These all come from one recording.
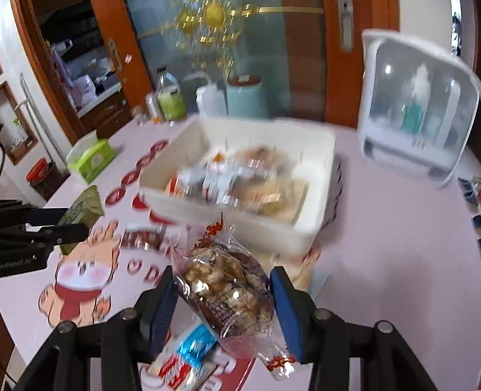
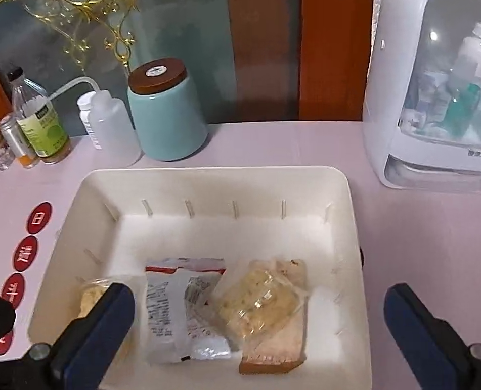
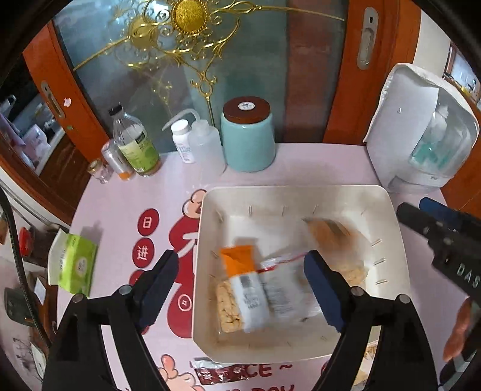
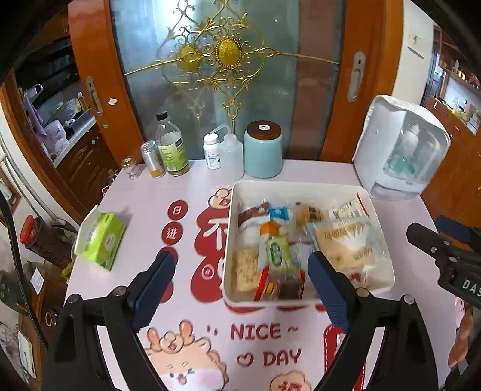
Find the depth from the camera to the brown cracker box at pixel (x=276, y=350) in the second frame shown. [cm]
27.5 centimeters.
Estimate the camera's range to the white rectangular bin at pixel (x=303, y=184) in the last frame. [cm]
37.9 centimeters.
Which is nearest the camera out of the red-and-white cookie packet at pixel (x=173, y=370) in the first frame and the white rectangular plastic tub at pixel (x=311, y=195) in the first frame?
The red-and-white cookie packet.
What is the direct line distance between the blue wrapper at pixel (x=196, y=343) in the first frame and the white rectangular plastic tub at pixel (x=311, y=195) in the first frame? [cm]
31.3 centimeters.
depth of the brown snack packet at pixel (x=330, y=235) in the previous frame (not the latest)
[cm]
26.2 centimeters.
